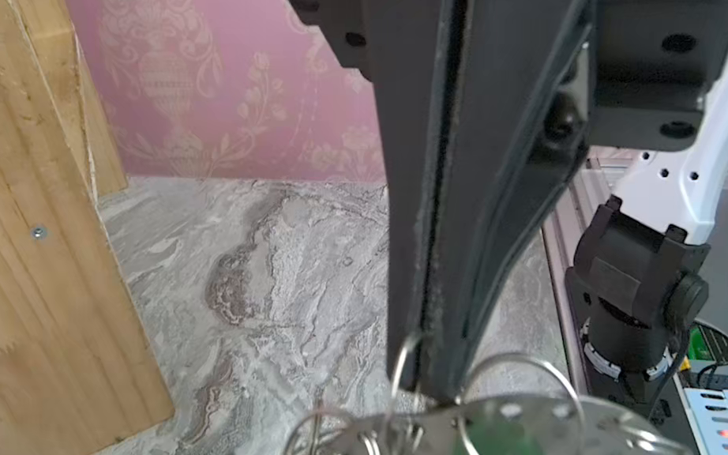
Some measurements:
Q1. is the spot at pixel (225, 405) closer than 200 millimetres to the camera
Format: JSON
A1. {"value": false}

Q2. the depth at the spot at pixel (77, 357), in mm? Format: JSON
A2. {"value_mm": 404}

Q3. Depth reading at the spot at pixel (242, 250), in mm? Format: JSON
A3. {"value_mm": 640}

